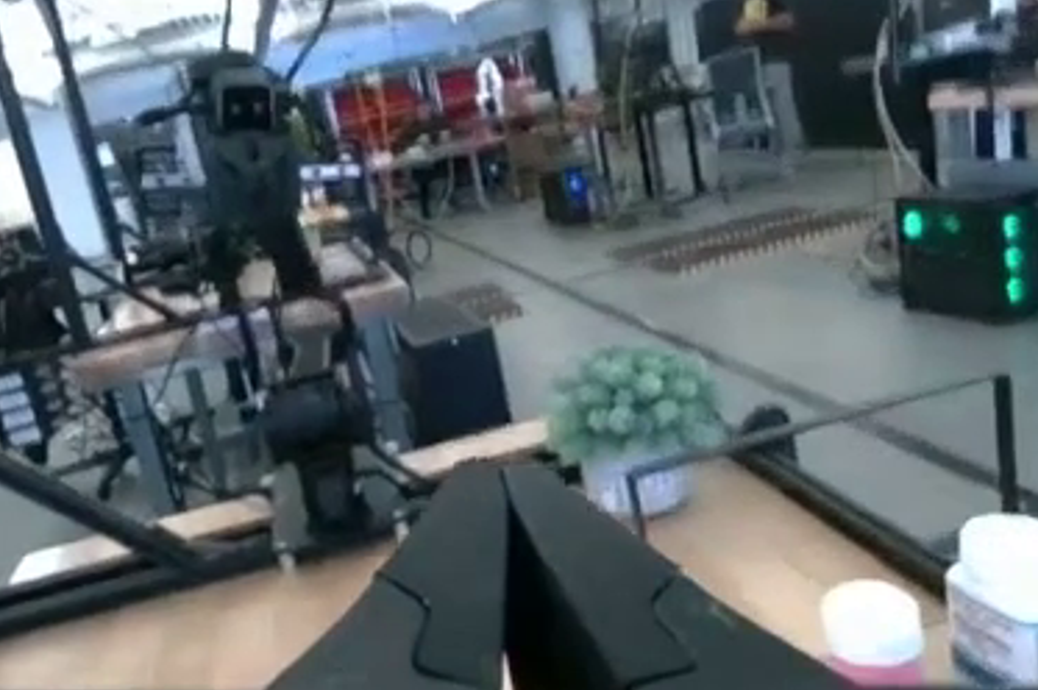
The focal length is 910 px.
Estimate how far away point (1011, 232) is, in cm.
336.3
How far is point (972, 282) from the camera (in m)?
3.546
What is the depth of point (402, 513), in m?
0.832
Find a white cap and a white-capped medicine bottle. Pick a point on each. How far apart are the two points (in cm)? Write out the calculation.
White cap: at (872, 627), depth ~ 36.9 cm
White-capped medicine bottle: at (1017, 599), depth ~ 38.5 cm
Difference across the image ~ 7.1 cm
Depth difference = 38.5 - 36.9 = 1.6 cm
Straight-line distance = sqrt(difference across the image**2 + depth difference**2) = sqrt(7.1**2 + 1.6**2) = 7.3 cm
